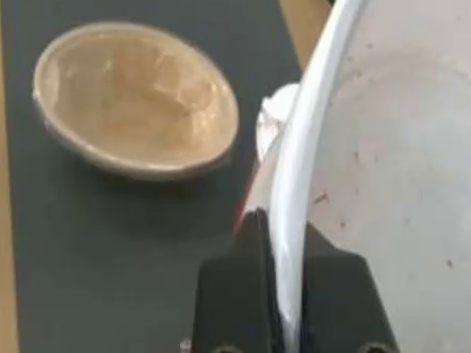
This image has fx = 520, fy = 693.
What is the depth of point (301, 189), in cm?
11.4
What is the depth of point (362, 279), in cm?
11.0
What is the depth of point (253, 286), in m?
0.108
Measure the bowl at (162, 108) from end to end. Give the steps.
Actual size ≈ 21.8 cm
Edge pixels: (35, 71), (237, 130)
Size in the image = √((237 − 35)² + (130 − 71)²) = 210 px
